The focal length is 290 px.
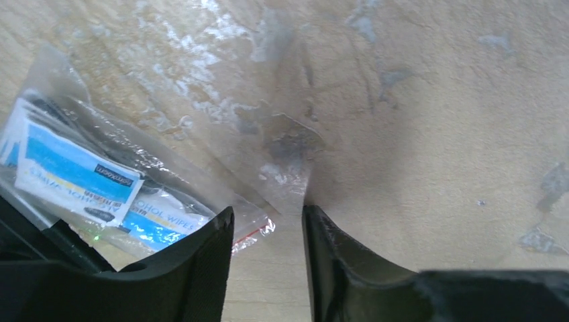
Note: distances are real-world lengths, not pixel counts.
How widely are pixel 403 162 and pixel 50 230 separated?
0.209 metres

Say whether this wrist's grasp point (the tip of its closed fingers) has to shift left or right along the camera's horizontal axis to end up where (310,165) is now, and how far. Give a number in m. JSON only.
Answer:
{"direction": "right", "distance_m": 0.018}

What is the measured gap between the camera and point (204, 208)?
0.155 metres

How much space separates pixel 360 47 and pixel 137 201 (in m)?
0.129

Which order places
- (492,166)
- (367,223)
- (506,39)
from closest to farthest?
(506,39) < (492,166) < (367,223)

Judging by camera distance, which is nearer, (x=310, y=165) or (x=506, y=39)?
(x=506, y=39)

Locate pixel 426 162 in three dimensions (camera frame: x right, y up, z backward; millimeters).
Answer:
(62, 1, -130)

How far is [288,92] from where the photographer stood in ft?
0.394

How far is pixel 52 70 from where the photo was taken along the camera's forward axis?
0.126m

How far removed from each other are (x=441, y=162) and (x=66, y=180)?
172 mm

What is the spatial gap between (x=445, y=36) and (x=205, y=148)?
4.33 inches

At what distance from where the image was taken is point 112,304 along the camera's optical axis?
4.8cm

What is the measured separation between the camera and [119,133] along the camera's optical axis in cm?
13.7

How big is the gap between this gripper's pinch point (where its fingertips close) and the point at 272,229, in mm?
17

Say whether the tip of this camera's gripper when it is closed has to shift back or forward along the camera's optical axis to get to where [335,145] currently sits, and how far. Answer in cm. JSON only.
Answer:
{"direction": "back", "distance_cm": 1.8}

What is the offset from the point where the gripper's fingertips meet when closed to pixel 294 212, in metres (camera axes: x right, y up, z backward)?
(0.011, -0.001, -0.004)

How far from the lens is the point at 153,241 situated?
165mm

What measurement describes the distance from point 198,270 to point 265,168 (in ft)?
0.207

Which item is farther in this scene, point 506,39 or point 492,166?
point 492,166

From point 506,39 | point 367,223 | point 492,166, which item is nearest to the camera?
point 506,39

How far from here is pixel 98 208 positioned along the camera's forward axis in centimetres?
14.3

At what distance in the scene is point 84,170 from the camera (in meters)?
0.127

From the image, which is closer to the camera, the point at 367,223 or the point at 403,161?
the point at 403,161

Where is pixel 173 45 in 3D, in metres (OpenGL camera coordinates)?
(-0.047, 0.047, -0.115)

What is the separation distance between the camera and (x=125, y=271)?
7.1 cm

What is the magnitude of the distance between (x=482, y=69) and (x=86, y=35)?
0.515 feet

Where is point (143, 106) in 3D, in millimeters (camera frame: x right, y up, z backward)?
(-66, 26, -131)
